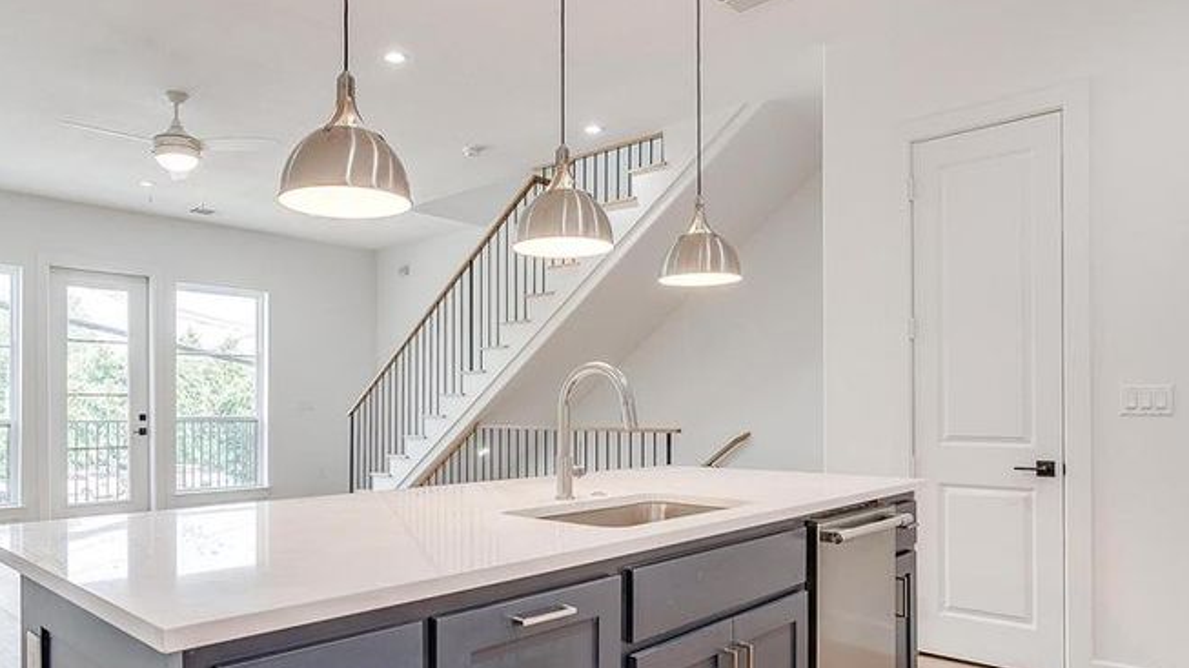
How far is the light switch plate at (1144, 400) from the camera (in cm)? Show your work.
Endpoints: (1120, 400), (1175, 400)
Real size ≈ 21.0 cm
Apparent size = 1175 - 1120 = 55 px
Focal length ≈ 800 px
Distance from the camera = focal length * real size / apparent size = 800 * 21.0 / 55 = 305.5 cm
